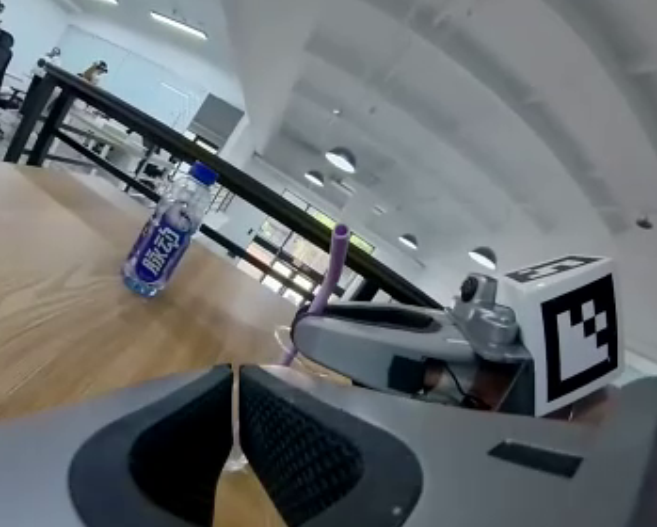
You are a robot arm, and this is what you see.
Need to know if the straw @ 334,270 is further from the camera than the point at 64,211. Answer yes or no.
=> no
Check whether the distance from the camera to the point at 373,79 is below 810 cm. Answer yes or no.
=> yes
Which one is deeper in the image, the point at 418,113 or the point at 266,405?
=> the point at 418,113
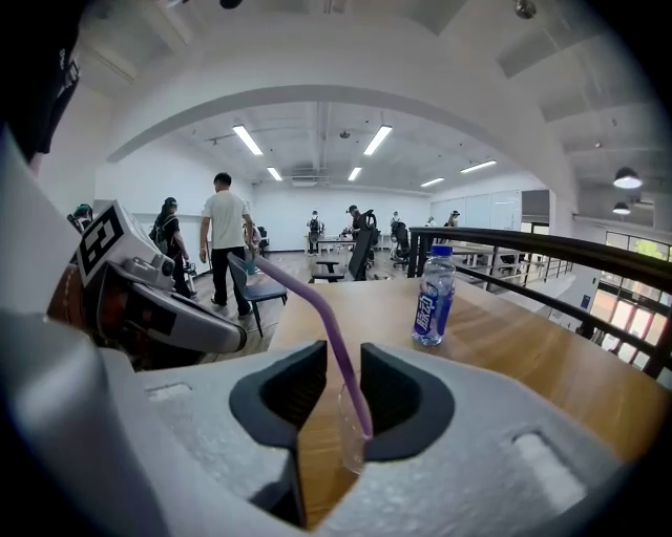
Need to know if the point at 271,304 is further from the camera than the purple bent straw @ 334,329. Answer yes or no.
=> yes
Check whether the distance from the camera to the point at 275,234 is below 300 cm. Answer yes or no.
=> no
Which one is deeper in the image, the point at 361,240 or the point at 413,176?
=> the point at 413,176
